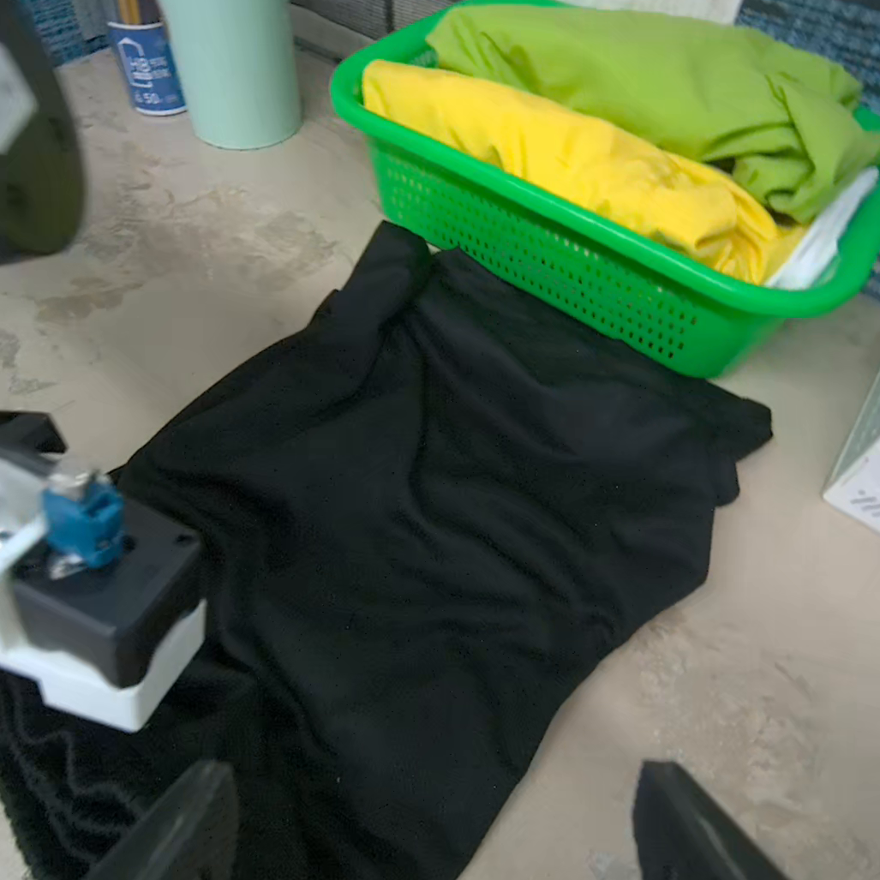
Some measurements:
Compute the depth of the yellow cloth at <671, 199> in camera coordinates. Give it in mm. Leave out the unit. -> 329
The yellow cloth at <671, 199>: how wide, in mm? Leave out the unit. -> 53
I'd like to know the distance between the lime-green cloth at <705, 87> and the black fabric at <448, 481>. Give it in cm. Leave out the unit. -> 28.7
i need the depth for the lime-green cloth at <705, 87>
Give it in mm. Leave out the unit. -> 368
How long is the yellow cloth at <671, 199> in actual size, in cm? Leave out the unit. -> 31.4
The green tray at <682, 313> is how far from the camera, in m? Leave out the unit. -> 0.358
